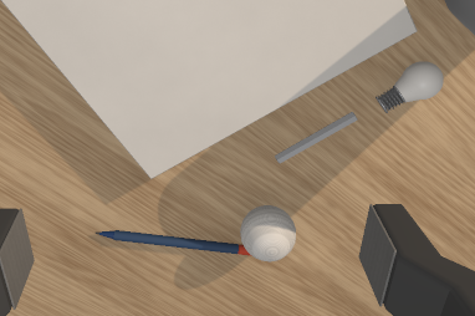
- how much distance between gripper fingers and the ball
- 8.5 inches
- lateral delta fingertips to the box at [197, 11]
- right 0.1 inches
- Left/right offset of the pen with respect to the end effector?
- left 0.5 inches
- If you want to line up with the driver bit, is it a left or a right move?
- right
- Question for the scene: gripper goes 10 inches ahead in its facing direction — is the pen still beyond it? Return a boolean.
- false
- Going 20 inches along the direction the fingers point: short of the driver bit still? Return a boolean.
- false
- On which side, left or right, of the fingers is the bulb?
- right
